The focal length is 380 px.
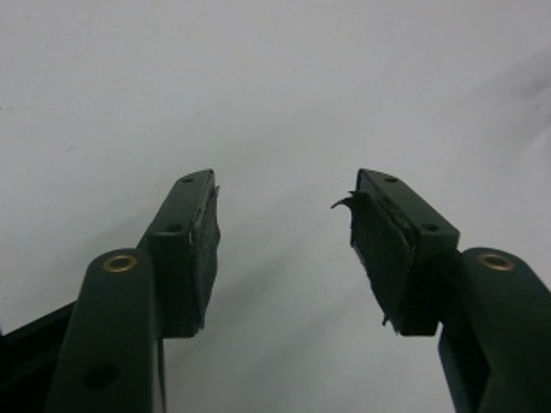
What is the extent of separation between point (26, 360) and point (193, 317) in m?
0.031

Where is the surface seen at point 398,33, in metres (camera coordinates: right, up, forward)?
(0.071, 0.101, 0.220)

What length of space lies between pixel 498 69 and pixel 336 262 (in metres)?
0.166

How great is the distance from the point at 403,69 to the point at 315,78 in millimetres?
53

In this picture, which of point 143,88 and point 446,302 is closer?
point 446,302

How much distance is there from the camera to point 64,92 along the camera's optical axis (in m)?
0.157

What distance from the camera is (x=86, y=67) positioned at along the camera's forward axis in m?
0.165

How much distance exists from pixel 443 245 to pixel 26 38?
7.56 inches

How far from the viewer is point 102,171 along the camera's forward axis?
0.476 ft

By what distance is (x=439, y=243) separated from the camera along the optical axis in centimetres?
7.6

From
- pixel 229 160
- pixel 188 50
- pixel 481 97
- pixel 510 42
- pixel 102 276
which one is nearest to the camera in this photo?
pixel 102 276

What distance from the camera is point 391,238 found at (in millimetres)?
86

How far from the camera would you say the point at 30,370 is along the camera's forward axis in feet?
0.195

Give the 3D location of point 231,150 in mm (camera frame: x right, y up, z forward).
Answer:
(-19, 24, 162)

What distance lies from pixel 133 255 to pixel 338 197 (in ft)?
0.345

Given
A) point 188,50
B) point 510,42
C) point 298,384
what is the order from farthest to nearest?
1. point 510,42
2. point 188,50
3. point 298,384

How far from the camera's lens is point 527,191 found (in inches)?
7.39

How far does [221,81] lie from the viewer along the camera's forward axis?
177mm

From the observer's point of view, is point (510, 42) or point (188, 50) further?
point (510, 42)

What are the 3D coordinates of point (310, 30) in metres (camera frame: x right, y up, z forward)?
(0.019, 0.097, 0.206)

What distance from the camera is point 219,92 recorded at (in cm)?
17.4
